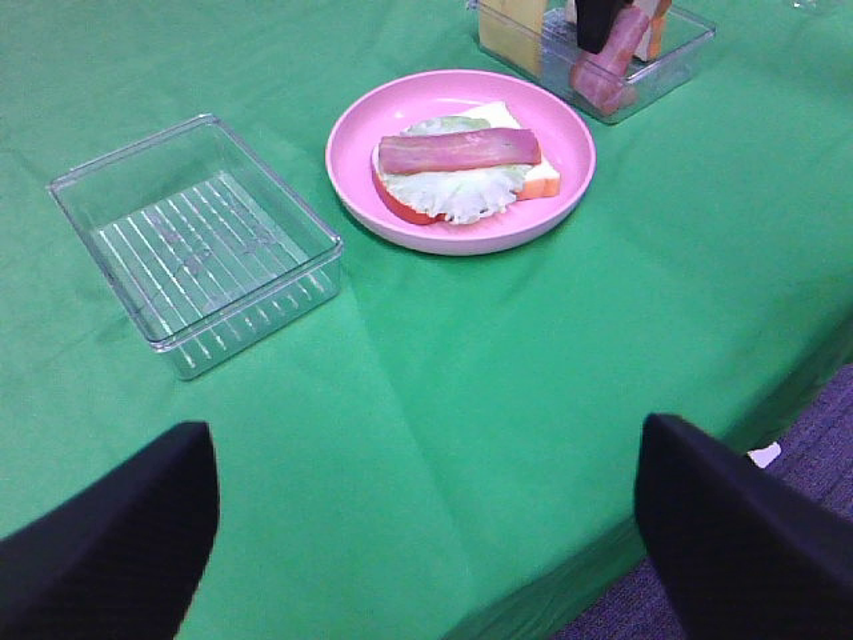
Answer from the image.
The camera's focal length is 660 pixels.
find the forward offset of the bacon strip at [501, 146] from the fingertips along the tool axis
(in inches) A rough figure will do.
The bacon strip at [501, 146]: 16 inches.
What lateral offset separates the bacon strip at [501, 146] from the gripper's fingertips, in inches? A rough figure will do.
For the bacon strip at [501, 146]: 3 inches right.
